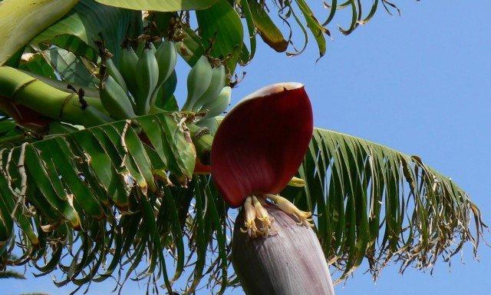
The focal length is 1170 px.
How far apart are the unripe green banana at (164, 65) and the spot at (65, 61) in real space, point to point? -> ~34 centimeters.
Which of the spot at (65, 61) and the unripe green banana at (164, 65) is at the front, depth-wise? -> The unripe green banana at (164, 65).
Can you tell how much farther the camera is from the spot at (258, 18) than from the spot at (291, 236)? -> ~78 centimeters.
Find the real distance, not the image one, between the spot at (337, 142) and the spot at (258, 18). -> ~31 centimeters.
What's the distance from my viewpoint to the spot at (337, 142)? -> ~233 centimeters.
